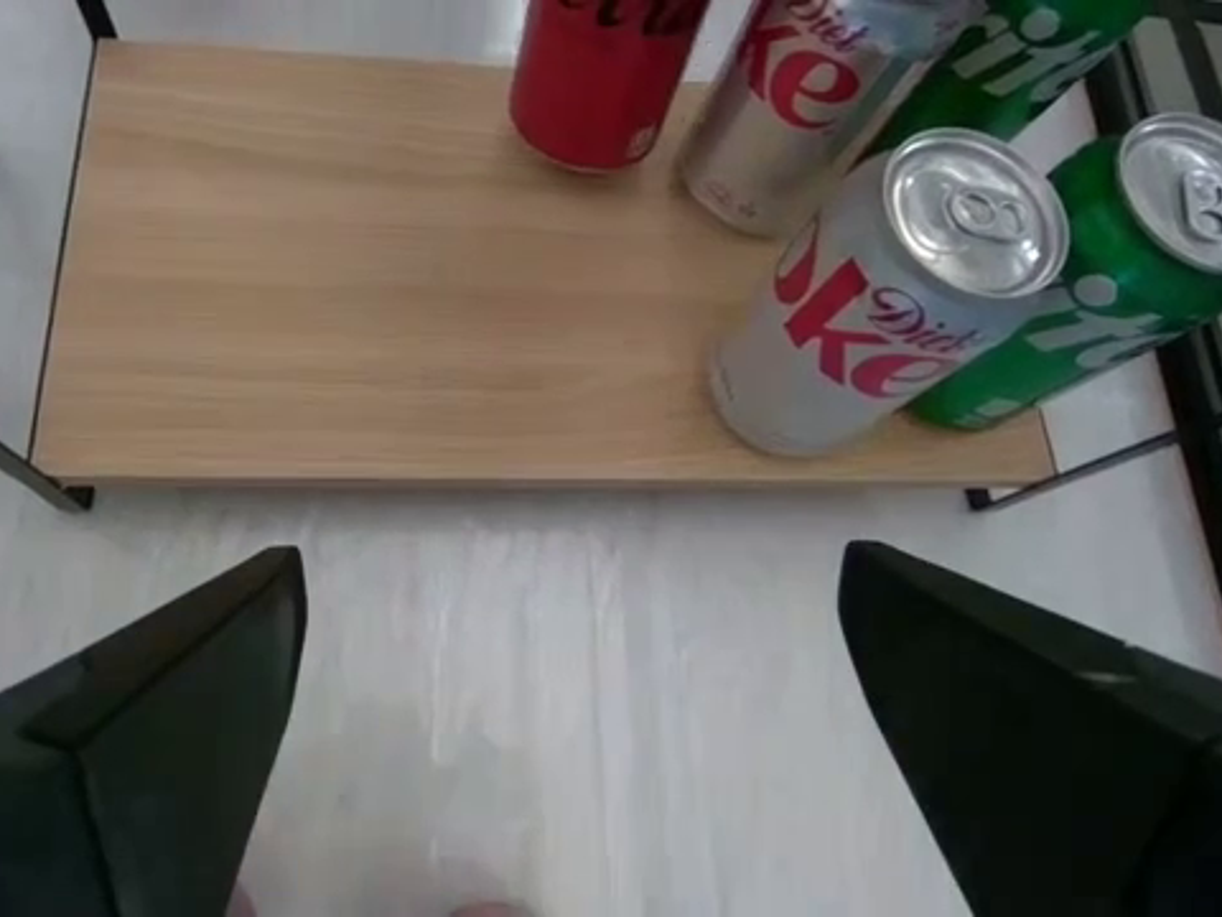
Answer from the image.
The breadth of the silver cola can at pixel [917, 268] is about 0.062 m.
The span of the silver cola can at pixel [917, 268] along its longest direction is 0.122 m.
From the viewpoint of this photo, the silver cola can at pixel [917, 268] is 0.217 m away.
